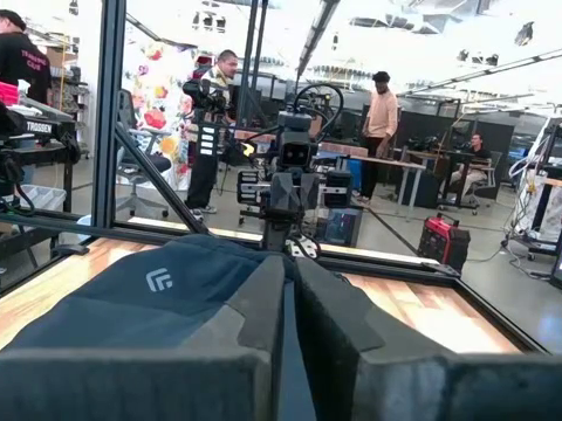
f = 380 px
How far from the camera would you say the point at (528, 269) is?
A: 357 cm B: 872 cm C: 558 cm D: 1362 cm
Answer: A: 357 cm
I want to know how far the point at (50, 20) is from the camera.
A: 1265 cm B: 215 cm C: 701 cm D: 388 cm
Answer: D: 388 cm
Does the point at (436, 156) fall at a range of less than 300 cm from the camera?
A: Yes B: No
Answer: B: No
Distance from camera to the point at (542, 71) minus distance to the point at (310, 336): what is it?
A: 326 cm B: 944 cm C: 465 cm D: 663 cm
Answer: C: 465 cm
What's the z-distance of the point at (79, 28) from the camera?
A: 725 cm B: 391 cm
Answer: B: 391 cm
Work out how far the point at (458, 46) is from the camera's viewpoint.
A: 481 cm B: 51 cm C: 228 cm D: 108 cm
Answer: A: 481 cm
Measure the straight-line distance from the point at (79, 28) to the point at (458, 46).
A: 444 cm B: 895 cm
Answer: A: 444 cm
